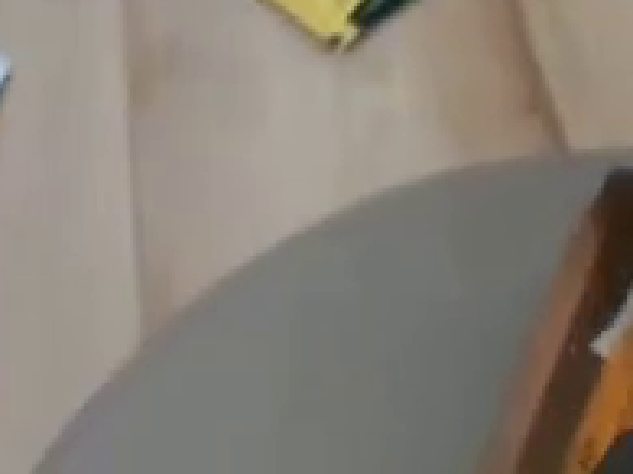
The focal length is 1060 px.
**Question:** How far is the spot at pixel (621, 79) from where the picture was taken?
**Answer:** around 359 mm

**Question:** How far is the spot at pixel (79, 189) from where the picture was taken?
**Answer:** around 352 mm

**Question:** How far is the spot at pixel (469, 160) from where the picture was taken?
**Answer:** around 345 mm

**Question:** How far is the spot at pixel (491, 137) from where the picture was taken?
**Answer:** around 349 mm

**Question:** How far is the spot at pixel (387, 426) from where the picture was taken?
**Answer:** around 293 mm

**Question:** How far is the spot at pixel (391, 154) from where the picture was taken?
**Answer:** around 350 mm

